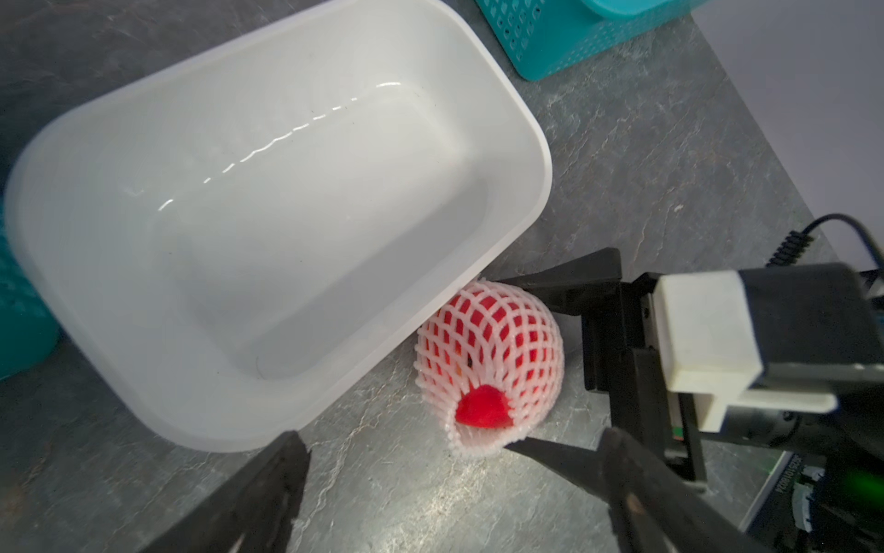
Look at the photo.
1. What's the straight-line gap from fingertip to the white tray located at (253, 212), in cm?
18.9 centimetres
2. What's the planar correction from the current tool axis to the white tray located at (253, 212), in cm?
left: 12.6 centimetres, up: 2.9 centimetres
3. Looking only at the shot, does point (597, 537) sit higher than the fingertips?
no
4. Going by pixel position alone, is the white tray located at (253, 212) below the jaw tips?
no
